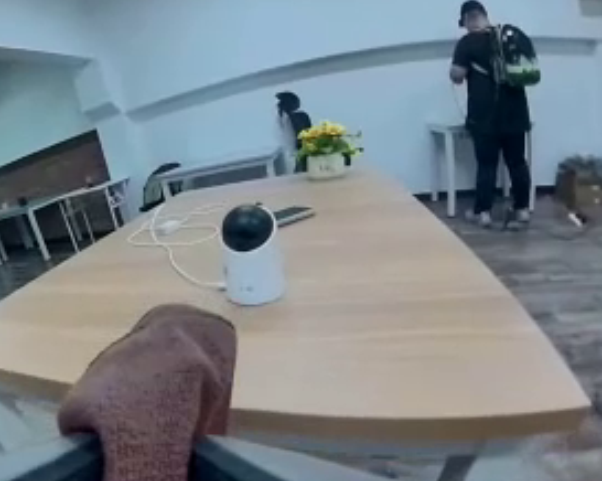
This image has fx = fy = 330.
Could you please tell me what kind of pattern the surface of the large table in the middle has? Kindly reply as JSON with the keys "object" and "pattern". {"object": "table", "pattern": "wood grain"}
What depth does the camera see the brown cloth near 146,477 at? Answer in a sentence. The brown cloth near 146,477 is at a depth of 0.2 ft.
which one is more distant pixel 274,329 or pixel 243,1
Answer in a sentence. In terms of distance to the camera, between pixel 274,329 and pixel 243,1 the larger belongs to pixel 243,1.
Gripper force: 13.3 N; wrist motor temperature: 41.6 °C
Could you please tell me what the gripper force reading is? 13.3 N
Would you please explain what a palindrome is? A palindrome is a word or phrase that reads the same forwards and backwards, such as "level".
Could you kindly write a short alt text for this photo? A room with a large table in front and a person standing by a smaller table near the wall.
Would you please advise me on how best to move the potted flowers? Hold the pot, keeping it upright.
